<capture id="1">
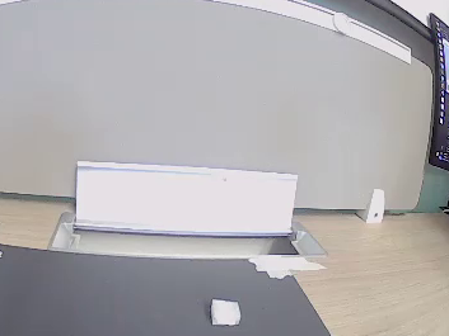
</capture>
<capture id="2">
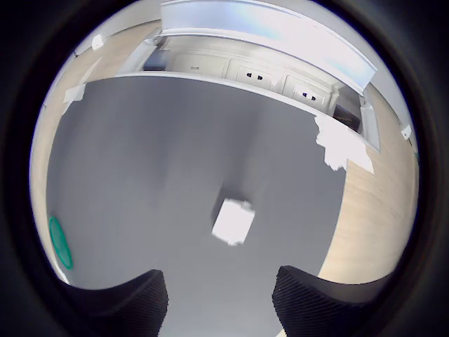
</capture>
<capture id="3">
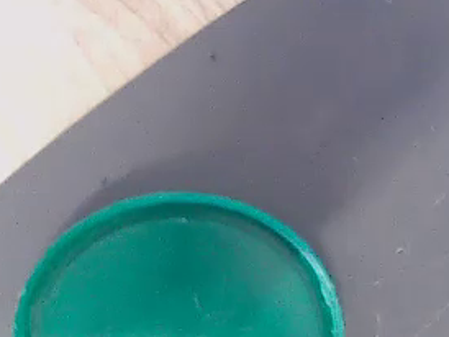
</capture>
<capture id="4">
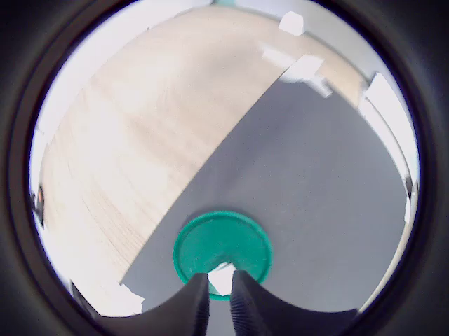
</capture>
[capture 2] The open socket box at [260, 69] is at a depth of 25 centimetres.
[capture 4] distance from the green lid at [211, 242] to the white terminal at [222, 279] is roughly 4 centimetres
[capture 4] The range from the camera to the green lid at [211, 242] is 16 centimetres.
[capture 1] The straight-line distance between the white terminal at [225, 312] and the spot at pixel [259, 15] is 38 centimetres.
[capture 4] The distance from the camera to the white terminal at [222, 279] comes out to 15 centimetres.
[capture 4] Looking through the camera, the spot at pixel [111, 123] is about 19 centimetres away.
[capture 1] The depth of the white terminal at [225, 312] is 30 centimetres.
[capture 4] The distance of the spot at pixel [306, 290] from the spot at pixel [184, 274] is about 13 centimetres.
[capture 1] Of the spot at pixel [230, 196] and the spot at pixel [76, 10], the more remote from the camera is the spot at pixel [230, 196].
